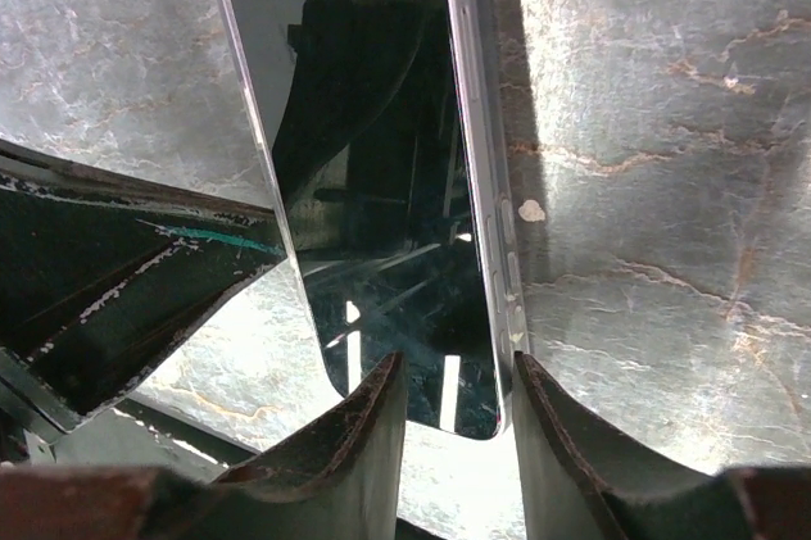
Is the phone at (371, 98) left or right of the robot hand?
left
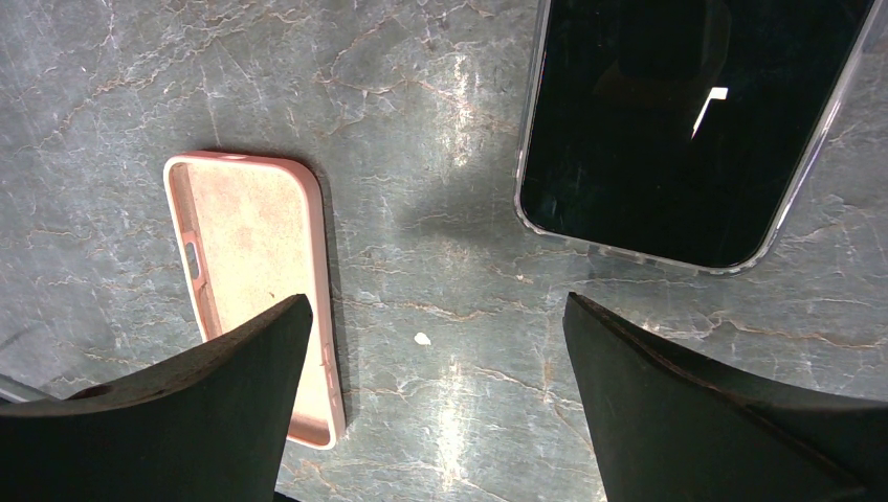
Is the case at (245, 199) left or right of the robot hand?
left
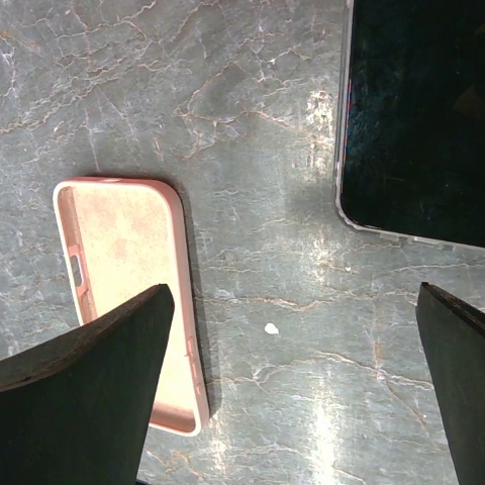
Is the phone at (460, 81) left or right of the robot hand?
right
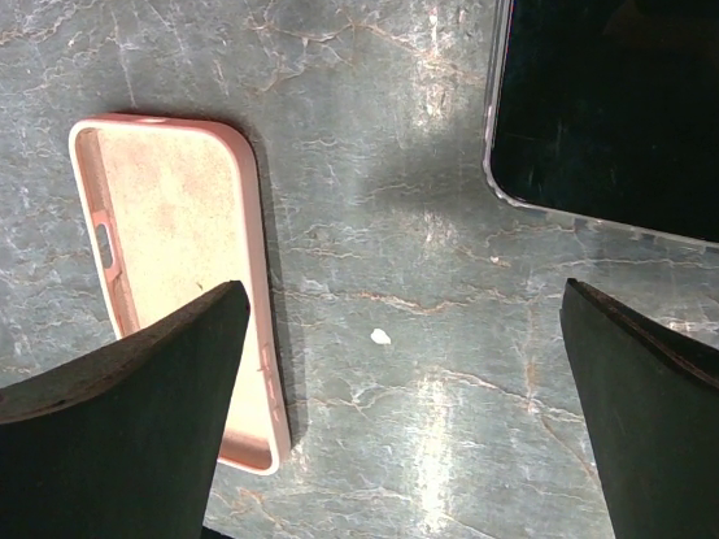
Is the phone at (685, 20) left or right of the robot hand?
right
